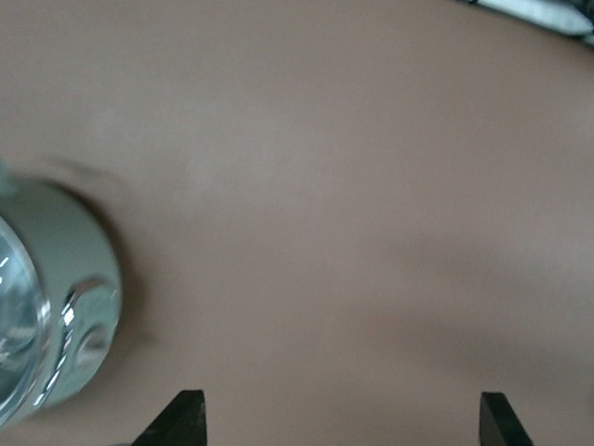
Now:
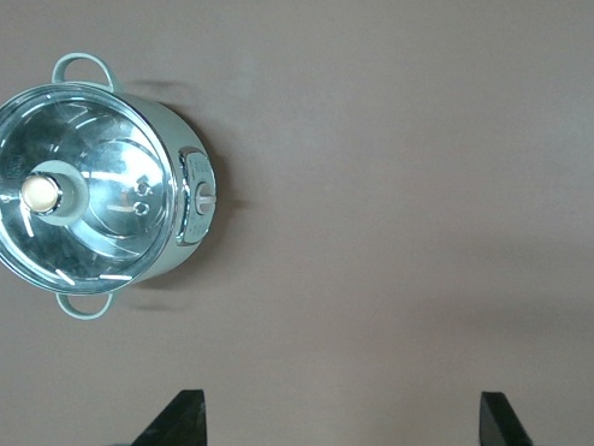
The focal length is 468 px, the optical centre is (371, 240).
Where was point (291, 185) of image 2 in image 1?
[218, 333]
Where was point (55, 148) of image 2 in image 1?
out of view
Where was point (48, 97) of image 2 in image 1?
out of view
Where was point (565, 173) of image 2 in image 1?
[547, 396]
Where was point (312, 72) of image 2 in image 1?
[278, 206]
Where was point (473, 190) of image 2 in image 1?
[436, 391]
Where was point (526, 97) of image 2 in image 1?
[523, 300]
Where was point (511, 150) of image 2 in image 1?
[492, 356]
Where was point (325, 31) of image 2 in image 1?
[306, 163]
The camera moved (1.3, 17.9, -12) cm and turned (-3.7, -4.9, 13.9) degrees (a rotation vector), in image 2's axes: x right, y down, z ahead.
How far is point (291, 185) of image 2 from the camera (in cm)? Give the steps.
In image 1: (218, 333)
Lens distortion: small
Corrected for the turn = (218, 333) rotated by (3.7, 4.9, -13.9) degrees = (285, 329)
Shift in y = 329 - 185 = 144 px
Pixels from centre = 329 - 240 = 89 px
Depth = (focal length · move down - pixels from centre · move ahead) / shift = (468 · 17.9 - 89 · (-12)) / 144 = (8377.2 - (-1068)) / 144 = 9445.2 / 144 = 65.6 cm
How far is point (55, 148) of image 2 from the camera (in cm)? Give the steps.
In image 1: out of view, so can't triangulate
Depth by eye ≈ 57.0 cm
